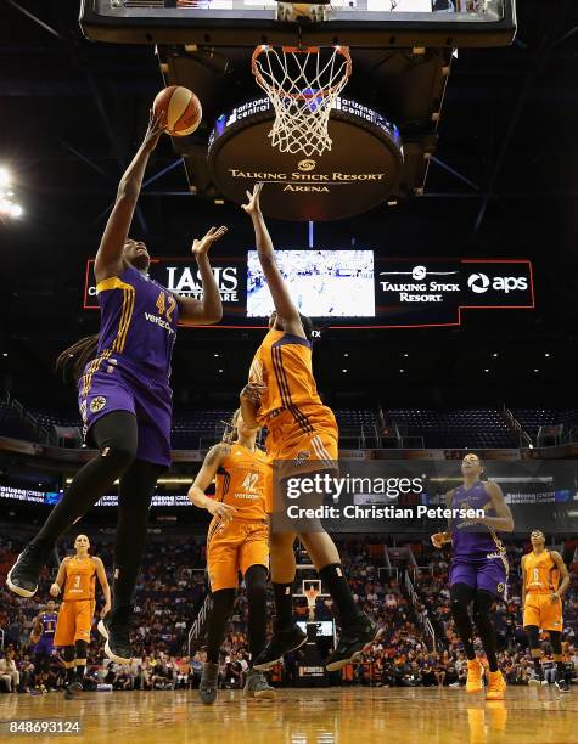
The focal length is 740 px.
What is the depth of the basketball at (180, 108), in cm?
425.4
